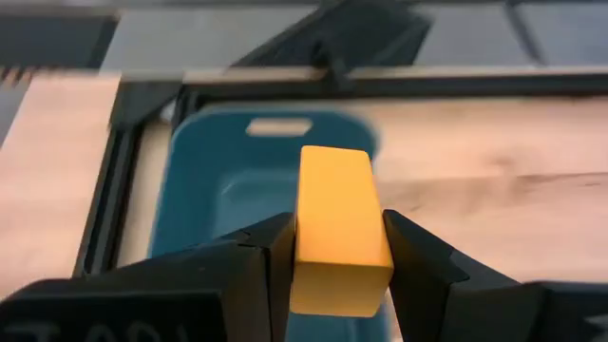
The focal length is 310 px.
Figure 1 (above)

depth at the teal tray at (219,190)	27.0 centimeters
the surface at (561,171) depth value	30.9 centimeters
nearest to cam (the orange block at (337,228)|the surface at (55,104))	the orange block at (337,228)
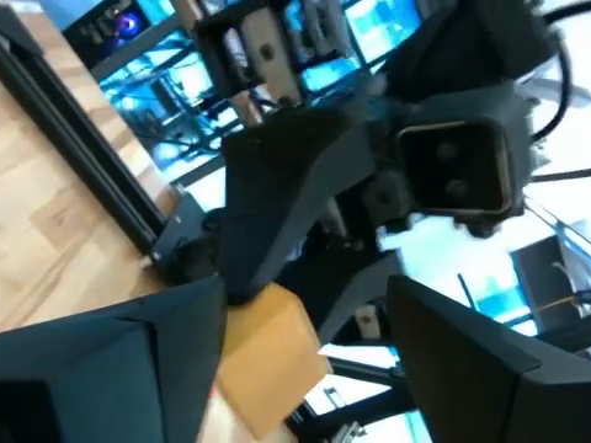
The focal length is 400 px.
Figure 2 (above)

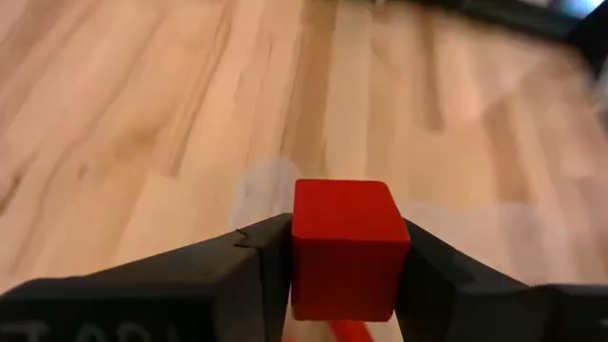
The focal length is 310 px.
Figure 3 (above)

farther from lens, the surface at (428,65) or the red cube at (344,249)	the surface at (428,65)
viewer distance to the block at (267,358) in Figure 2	10.7 centimeters
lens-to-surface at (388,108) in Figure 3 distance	32.4 centimeters
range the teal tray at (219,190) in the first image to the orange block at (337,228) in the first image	19.4 centimeters
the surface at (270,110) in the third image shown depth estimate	28.9 centimeters
